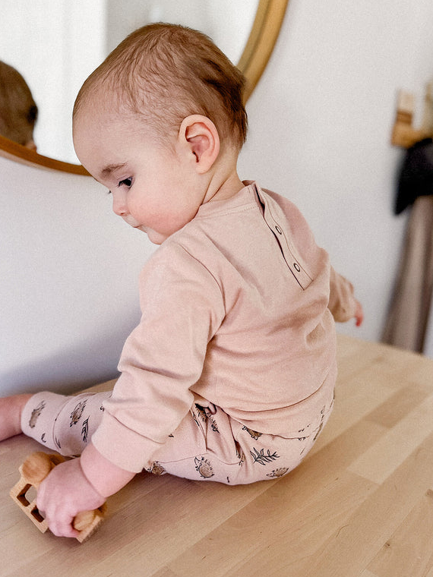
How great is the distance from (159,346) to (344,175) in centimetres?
91

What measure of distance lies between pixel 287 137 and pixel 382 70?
403 mm

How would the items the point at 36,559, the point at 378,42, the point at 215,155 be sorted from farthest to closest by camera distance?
the point at 378,42 > the point at 215,155 > the point at 36,559

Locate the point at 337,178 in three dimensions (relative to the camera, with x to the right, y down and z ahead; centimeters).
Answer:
(30, -27, 125)

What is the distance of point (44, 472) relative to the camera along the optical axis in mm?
514

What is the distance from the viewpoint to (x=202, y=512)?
1.88 ft

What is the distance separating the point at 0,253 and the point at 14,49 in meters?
0.26

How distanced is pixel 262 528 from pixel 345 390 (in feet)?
1.34

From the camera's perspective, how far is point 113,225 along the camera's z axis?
2.64ft

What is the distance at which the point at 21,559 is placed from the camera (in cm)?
48

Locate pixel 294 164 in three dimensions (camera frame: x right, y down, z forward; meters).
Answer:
(0.17, -0.27, 1.10)

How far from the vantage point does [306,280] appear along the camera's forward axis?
0.65 meters

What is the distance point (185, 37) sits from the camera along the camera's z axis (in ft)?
1.83

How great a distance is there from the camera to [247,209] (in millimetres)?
596

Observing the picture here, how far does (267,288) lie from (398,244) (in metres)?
1.23

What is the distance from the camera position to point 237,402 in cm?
60

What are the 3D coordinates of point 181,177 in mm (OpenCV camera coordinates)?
(-40, -126, 564)

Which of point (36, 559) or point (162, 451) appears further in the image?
point (162, 451)

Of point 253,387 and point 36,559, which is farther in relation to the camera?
point 253,387

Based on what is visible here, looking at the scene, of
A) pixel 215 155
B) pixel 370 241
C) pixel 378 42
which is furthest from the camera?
pixel 370 241

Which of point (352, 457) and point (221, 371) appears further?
point (352, 457)

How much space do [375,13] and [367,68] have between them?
12 centimetres

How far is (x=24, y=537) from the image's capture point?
508mm
